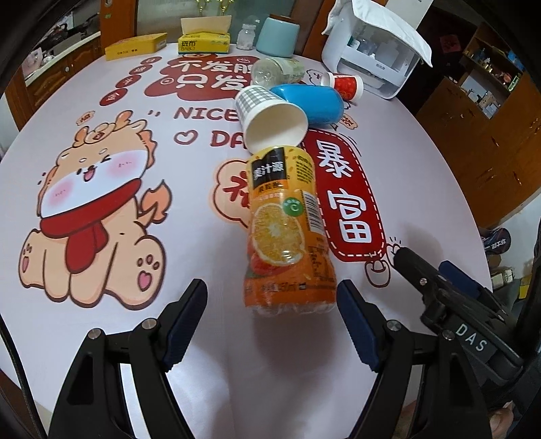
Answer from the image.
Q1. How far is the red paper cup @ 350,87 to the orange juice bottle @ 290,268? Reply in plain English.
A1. I get 420mm.

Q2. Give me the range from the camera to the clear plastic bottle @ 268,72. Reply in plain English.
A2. 282mm or so.

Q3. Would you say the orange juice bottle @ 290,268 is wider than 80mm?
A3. no

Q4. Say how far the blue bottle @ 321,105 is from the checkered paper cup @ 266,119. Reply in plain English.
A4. Roughly 108mm in a straight line.

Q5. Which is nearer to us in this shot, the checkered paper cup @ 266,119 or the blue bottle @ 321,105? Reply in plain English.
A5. The checkered paper cup is the nearer one.

